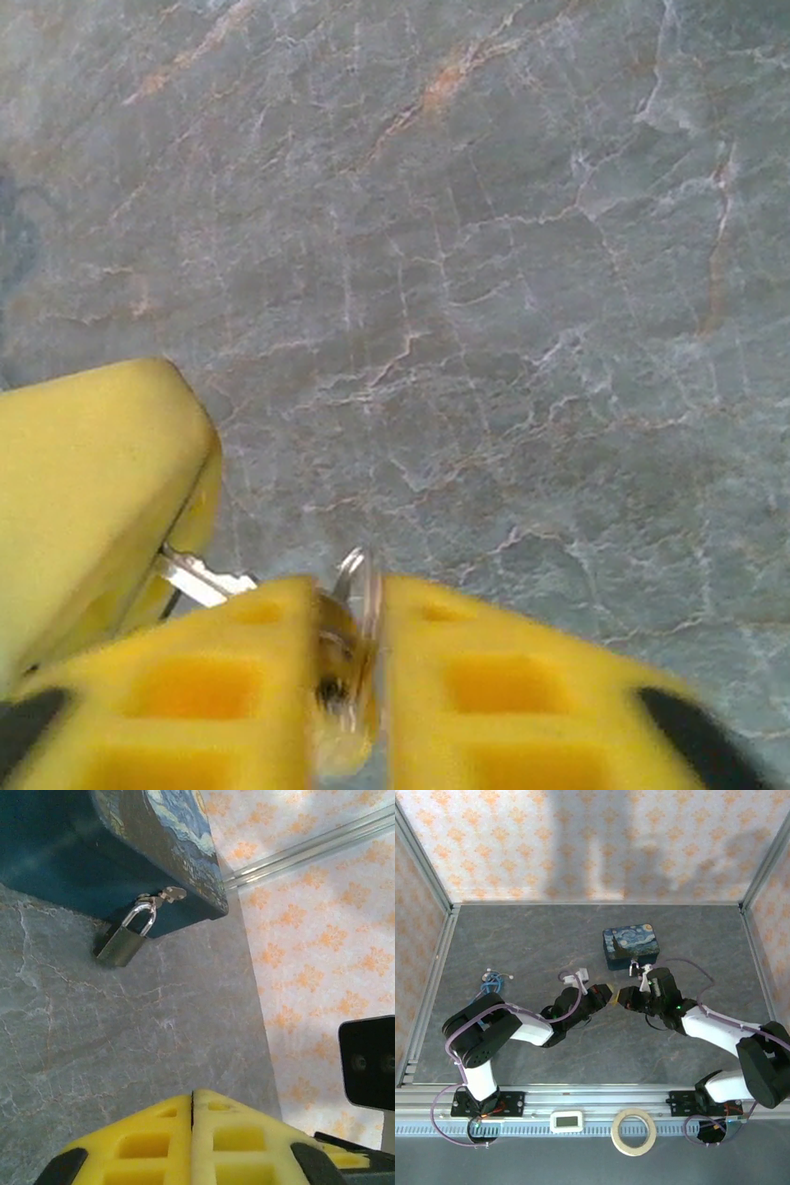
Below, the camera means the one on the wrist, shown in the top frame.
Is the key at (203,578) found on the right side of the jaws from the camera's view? No.
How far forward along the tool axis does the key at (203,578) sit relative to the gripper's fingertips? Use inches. 0.7 in.
